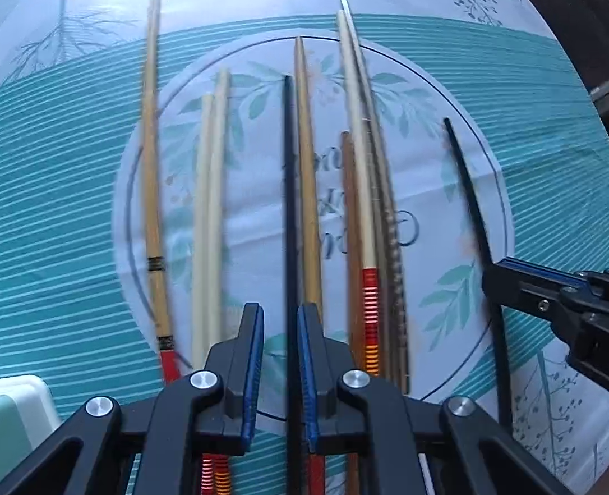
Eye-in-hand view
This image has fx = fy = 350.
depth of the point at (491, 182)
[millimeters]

180 mm.

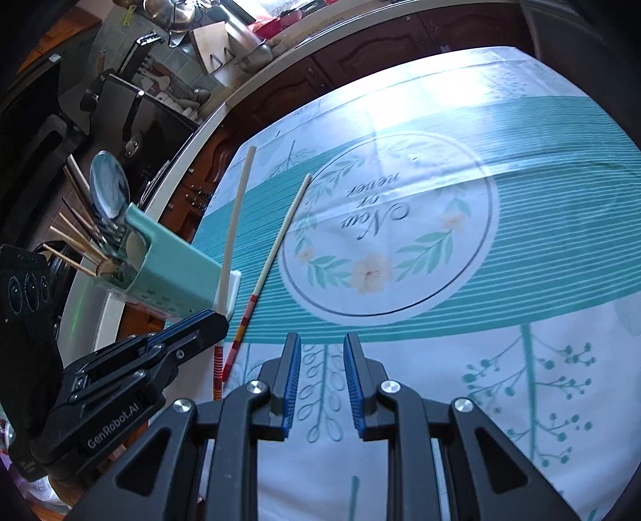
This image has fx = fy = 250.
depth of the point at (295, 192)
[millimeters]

281 mm.

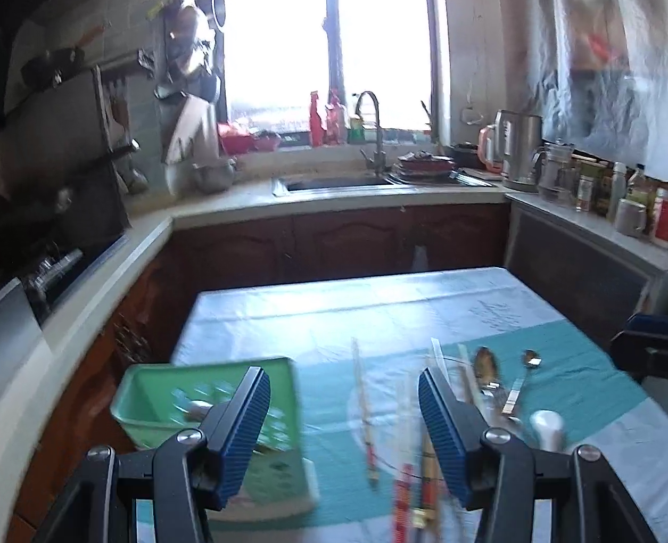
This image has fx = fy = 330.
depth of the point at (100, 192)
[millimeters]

688 mm.

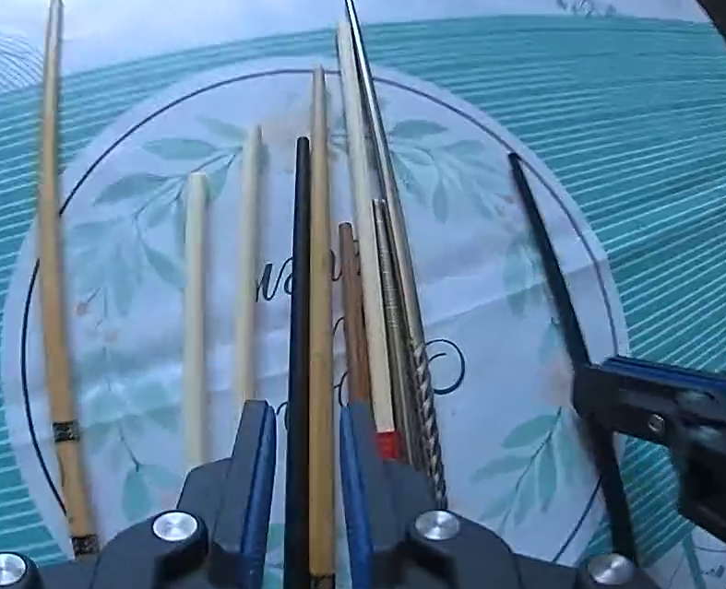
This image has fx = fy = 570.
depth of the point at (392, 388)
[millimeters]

164 mm.

